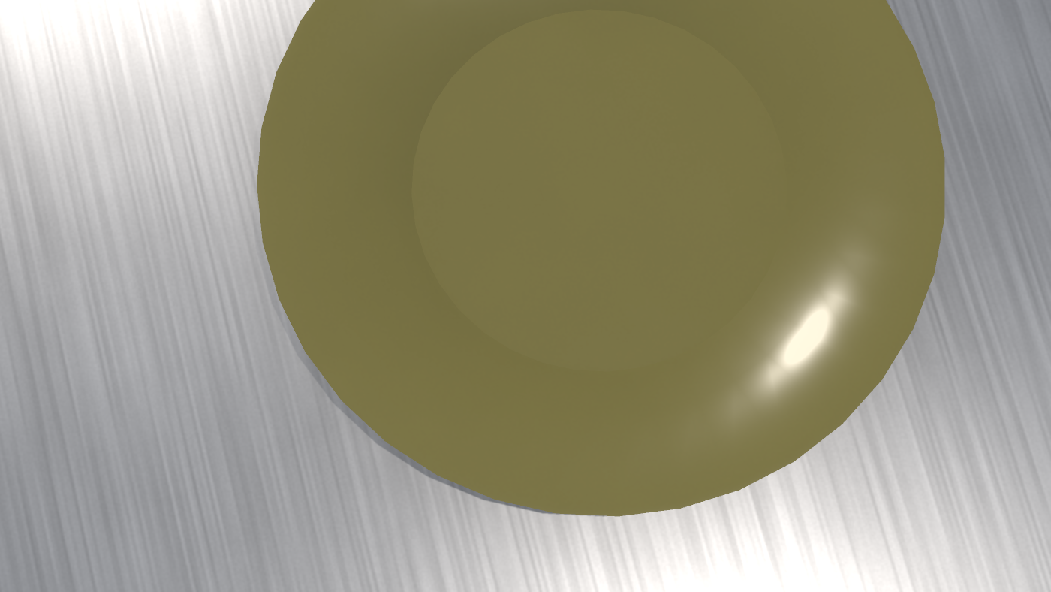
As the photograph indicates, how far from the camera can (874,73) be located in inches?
16.80

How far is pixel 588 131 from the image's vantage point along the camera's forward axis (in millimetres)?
434

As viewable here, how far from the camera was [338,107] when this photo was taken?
0.427m

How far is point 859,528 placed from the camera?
418 mm

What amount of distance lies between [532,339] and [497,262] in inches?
0.77

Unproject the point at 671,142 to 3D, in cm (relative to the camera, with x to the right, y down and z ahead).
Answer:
(3.3, -3.5, 43.3)

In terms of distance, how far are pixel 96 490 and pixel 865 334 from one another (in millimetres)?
173

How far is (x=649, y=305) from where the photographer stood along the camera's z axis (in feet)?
1.395

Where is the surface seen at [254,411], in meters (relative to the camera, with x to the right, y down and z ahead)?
(-0.060, 0.026, 0.424)

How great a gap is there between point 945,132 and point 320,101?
0.471 feet

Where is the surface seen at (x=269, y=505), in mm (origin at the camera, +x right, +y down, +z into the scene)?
(-56, 46, 420)

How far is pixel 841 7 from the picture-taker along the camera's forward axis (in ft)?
1.410

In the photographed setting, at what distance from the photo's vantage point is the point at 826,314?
417 millimetres

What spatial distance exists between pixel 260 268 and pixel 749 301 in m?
0.111

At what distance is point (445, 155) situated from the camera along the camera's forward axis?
1.420ft

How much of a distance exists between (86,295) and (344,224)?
0.062m

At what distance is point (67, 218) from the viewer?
43.4 cm
